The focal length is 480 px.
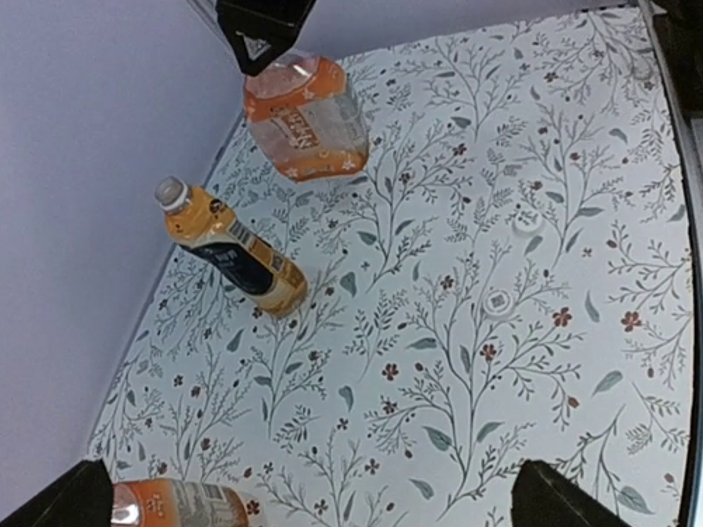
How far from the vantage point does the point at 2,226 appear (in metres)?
0.515

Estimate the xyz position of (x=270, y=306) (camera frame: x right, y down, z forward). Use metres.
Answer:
(-0.089, 0.047, 0.521)

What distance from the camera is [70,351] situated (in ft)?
1.973

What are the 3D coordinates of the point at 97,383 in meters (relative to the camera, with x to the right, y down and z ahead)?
(-0.380, 0.185, 0.637)

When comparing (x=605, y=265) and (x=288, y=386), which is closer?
(x=605, y=265)

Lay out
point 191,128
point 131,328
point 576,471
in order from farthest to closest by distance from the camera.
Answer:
point 191,128 > point 131,328 > point 576,471

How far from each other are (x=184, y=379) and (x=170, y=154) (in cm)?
39.9

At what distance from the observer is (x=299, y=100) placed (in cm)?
42.5

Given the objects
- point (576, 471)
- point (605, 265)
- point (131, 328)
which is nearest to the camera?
point (576, 471)

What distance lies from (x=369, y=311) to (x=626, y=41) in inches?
19.18

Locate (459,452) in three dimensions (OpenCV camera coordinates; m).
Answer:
(0.093, 0.160, 0.380)

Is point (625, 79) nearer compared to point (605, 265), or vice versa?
point (605, 265)

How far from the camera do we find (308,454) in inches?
17.42

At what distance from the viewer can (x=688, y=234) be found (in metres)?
0.372

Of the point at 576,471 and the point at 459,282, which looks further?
the point at 459,282

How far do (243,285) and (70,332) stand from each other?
320 millimetres

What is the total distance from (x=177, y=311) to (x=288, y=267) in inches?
9.26

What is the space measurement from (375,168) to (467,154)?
12.5cm

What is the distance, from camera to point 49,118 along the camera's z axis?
568 mm

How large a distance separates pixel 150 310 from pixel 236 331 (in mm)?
196

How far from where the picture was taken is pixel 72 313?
0.608 m

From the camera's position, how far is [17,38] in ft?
1.668

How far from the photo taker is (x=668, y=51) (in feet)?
1.498
